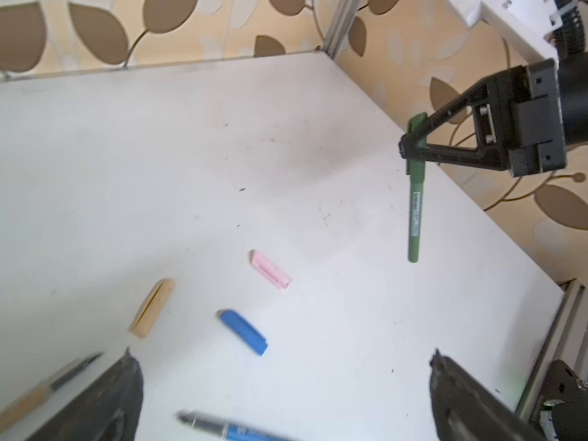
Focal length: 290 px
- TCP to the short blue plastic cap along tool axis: 6.3in
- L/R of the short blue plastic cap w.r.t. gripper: Left
